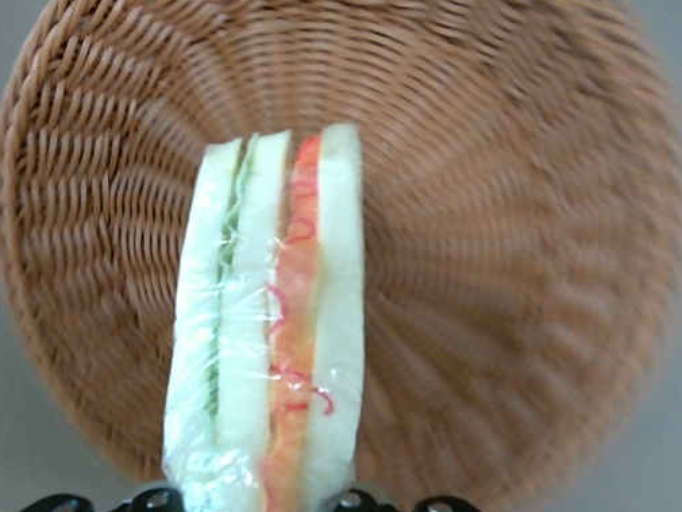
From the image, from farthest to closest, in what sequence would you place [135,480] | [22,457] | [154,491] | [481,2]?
[22,457] > [135,480] > [481,2] > [154,491]

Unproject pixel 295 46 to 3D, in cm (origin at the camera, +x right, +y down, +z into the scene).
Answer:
(-2.1, -9.5, 24.5)

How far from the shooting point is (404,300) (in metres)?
0.26

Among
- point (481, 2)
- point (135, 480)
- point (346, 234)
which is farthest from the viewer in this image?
point (135, 480)

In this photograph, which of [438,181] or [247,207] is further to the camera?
[438,181]

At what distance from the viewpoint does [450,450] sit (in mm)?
256

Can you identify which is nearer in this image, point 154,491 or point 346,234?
point 154,491

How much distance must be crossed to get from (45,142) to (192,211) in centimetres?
14.1

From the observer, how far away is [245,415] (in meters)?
0.11

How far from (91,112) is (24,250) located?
2.83 inches

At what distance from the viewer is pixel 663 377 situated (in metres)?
0.27

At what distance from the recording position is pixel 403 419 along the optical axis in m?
0.27

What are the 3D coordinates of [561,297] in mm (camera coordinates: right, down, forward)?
(100, 19, 244)

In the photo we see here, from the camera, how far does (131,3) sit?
0.22 metres

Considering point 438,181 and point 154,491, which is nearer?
point 154,491

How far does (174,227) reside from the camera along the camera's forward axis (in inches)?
10.58

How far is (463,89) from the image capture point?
241mm

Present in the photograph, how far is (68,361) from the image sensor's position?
250 mm

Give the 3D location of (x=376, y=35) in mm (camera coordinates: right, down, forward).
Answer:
(15, -98, 240)

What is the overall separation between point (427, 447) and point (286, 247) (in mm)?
176

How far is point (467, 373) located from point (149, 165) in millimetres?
192

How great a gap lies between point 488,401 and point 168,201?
0.19m

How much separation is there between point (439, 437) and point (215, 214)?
183 mm
